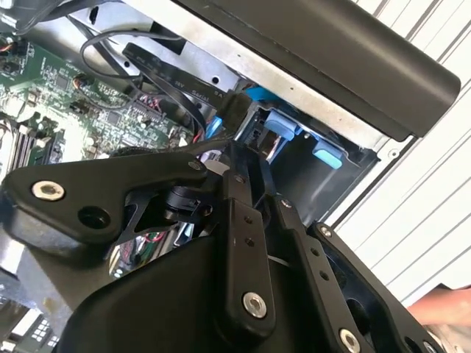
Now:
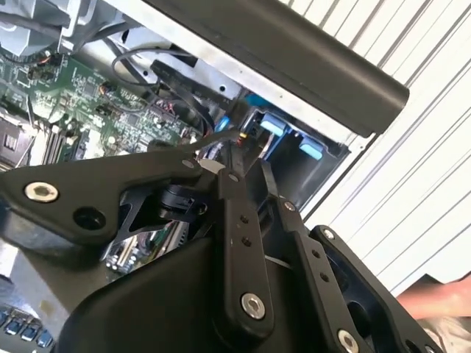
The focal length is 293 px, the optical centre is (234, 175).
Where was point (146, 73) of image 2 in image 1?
[127, 64]
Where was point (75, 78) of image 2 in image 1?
[44, 70]
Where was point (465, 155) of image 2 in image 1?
out of view
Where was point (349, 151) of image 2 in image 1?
[378, 159]
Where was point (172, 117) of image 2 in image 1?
[158, 115]
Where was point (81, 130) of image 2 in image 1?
[54, 130]
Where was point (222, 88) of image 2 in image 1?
[215, 80]
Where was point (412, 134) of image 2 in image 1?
[431, 132]
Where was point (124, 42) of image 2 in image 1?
[92, 22]
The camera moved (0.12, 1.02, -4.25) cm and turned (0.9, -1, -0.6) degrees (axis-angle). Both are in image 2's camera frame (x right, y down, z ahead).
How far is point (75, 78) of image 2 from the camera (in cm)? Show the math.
In image 1: (44, 70)
Lens distortion: small
Without the rotation = (44, 70) rotated by (-0.9, 1, 0.6) degrees = (53, 74)
Disparity in x = 53 - 75 = -22 px
Pixels from centre = 53 - 234 = -181 px
Depth = (focal length × move right - pixels from centre × move ahead) / disparity = (293 × 0.12 - (-181) × (-4.25)) / (-22) = (35.16 - 769.25) / (-22) = -734.09 / (-22) = 33.4 cm
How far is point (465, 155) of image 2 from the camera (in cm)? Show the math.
In image 1: out of view, so can't triangulate
Estimated depth ≈ 34.5 cm
